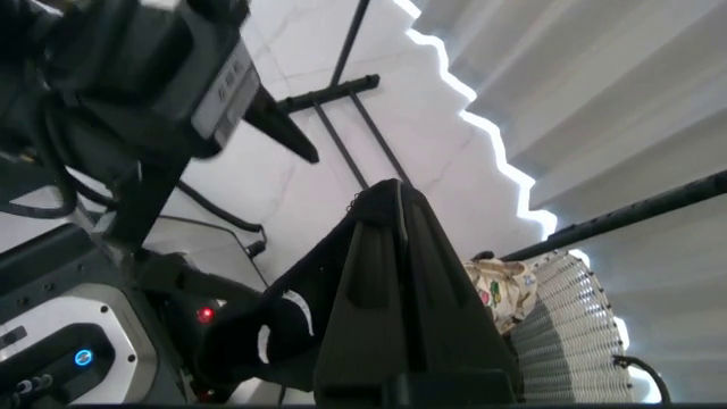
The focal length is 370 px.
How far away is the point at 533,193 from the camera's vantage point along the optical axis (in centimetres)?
135.8

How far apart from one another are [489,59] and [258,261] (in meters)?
1.091

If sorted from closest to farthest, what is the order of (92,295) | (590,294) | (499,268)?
1. (92,295)
2. (499,268)
3. (590,294)

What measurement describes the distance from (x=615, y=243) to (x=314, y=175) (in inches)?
40.94

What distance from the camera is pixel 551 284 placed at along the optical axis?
811mm

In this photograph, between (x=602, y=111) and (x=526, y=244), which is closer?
(x=602, y=111)

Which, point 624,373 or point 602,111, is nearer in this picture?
point 624,373

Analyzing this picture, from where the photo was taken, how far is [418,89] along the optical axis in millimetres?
1362

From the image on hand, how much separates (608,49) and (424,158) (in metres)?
0.603

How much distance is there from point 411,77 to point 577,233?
2.937 feet

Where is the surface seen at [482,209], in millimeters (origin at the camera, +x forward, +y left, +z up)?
(1264, -419, -24)

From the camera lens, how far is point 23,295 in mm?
377

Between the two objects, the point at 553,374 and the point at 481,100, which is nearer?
the point at 553,374

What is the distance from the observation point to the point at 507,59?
1301 mm

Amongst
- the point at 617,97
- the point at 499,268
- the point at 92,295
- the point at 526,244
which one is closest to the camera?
the point at 92,295

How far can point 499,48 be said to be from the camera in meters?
1.312

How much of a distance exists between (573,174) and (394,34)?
828mm

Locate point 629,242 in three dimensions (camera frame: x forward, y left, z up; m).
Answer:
(1.197, -0.889, -0.132)

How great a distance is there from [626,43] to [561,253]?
2.134ft

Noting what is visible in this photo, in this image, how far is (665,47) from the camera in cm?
89.5

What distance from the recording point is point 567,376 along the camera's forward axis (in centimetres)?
78.3

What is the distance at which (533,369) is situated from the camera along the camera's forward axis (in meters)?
0.880

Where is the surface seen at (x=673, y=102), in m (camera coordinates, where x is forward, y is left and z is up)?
(0.927, -0.801, 0.255)
